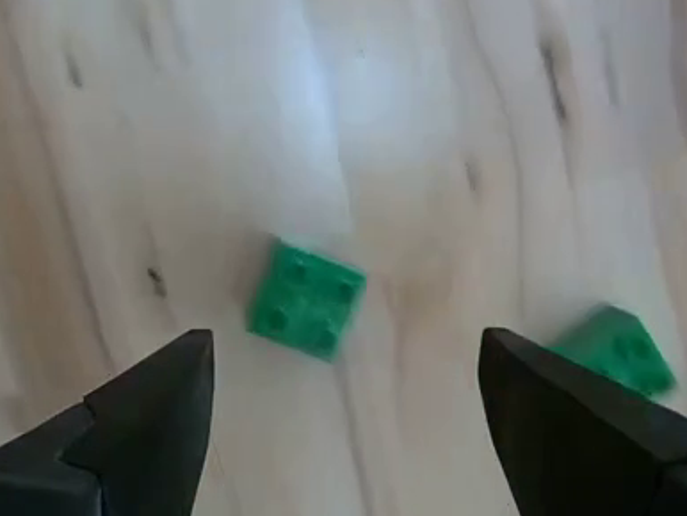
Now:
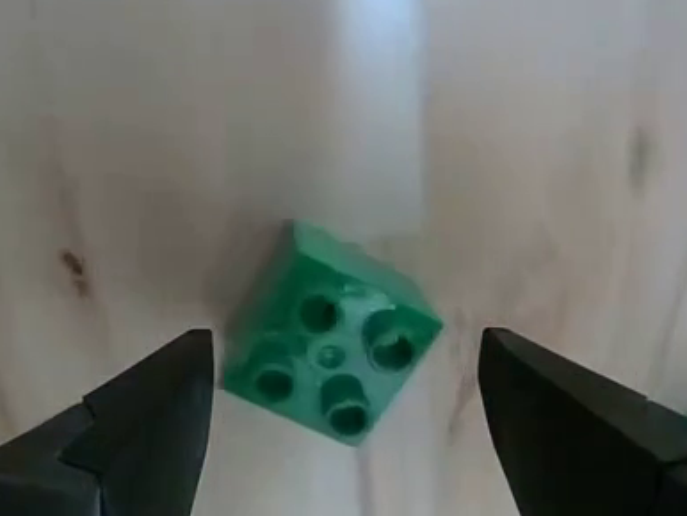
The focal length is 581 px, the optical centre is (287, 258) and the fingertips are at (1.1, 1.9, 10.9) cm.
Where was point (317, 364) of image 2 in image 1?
[297, 304]
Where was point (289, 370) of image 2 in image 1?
[284, 312]
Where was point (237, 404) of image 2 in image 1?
[253, 339]
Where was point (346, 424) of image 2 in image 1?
[322, 343]
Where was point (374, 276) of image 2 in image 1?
[328, 258]
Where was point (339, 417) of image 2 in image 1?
[317, 338]
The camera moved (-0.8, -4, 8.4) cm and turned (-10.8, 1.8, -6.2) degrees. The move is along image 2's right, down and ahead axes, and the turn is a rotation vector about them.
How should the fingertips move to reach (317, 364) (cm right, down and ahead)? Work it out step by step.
Same point in image 1: (297, 304)
Lens distortion: small
Without the rotation = (297, 304) rotated by (10.8, -1.8, 6.2) degrees = (280, 194)
Disparity in y = 194 - 364 = -170 px
Pixels from centre = 194 - 258 = -64 px
Depth = (focal length * move down - pixels from centre * move ahead) / disparity = (581 * (-4) - (-64) * 8.4) / (-170) = (-2324 - (-537.6)) / (-170) = -1786.4 / (-170) = 10.5 cm
Right of the camera = (x - centre x) * depth / focal length = (317 - 287) * 10.5 / 581 = 0.5 cm
Down from the camera = (y - centre y) * depth / focal length = (364 - 258) * 10.5 / 581 = 1.9 cm
Offset = (right, down, depth) - fingertips = (0.5, 1.9, 10.5) - (1.1, 1.9, 10.9) = (-0.6, 0.0, -0.4) cm
Between the fingers? yes
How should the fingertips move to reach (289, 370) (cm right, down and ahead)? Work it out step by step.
Same point in image 1: (284, 312)
Lens distortion: small
Without the rotation = (284, 312) rotated by (10.8, -1.8, 6.2) degrees = (266, 201)
Disparity in y = 201 - 370 = -169 px
Pixels from centre = 201 - 258 = -57 px
Depth = (focal length * move down - pixels from centre * move ahead) / disparity = (581 * (-4) - (-57) * 8.4) / (-169) = (-2324 - (-478.8)) / (-169) = -1845.2 / (-169) = 10.9 cm
Right of the camera = (x - centre x) * depth / focal length = (289 - 287) * 10.9 / 581 = 0.0 cm
Down from the camera = (y - centre y) * depth / focal length = (370 - 258) * 10.9 / 581 = 2.1 cm
Offset = (right, down, depth) - fingertips = (0.0, 2.1, 10.9) - (1.1, 1.9, 10.9) = (-1.1, 0.2, 0.0) cm
Between the fingers? yes
